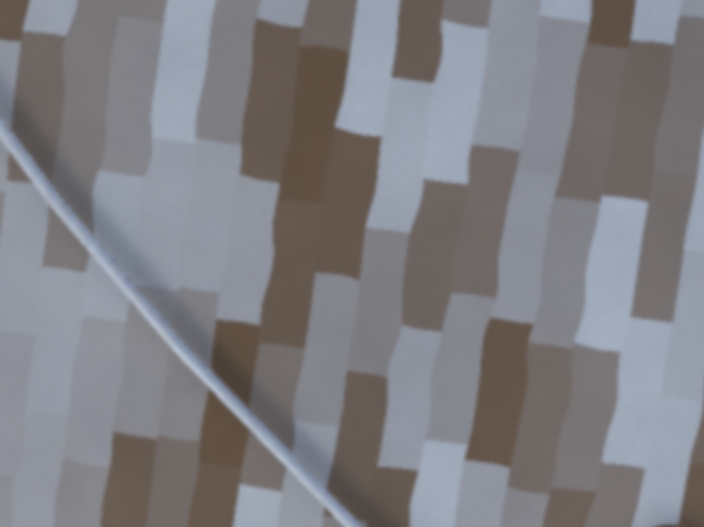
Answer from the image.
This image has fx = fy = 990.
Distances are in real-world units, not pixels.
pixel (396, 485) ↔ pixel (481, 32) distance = 10.6 cm
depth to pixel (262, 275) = 22.6 cm
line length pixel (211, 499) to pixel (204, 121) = 8.8 cm
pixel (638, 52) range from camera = 22.1 cm
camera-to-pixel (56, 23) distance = 21.7 cm
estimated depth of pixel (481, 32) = 22.0 cm
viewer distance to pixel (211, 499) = 23.2 cm
